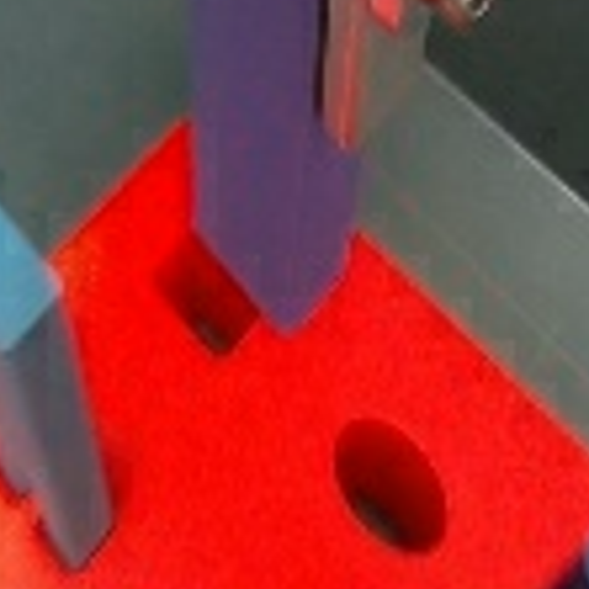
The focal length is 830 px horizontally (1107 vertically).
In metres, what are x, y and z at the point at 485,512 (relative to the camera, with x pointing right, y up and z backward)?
(0.056, -0.048, -0.257)

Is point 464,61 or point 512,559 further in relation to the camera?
point 464,61

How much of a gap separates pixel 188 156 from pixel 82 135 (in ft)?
0.276

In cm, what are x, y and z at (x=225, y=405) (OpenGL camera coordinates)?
(-2.2, -2.6, -26.3)

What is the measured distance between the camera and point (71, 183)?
350 millimetres

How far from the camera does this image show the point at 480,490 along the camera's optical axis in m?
0.259

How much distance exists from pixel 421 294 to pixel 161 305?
3.43 inches

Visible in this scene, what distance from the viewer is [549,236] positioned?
1.169ft

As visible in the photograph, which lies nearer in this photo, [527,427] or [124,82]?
[527,427]

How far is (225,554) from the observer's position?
24.6 cm

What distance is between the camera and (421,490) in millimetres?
272

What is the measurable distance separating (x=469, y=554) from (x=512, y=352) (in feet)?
0.322

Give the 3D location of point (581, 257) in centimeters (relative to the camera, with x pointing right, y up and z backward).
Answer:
(11.9, 1.3, -35.4)

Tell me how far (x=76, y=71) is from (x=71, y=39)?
16 mm

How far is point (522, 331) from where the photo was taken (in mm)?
339

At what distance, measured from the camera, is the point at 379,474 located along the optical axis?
0.286 m

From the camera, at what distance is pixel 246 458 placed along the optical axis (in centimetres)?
25.7

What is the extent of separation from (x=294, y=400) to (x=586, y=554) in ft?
0.311

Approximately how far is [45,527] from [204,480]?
48 millimetres

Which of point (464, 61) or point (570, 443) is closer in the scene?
point (570, 443)

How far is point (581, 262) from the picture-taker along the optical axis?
1.156 ft
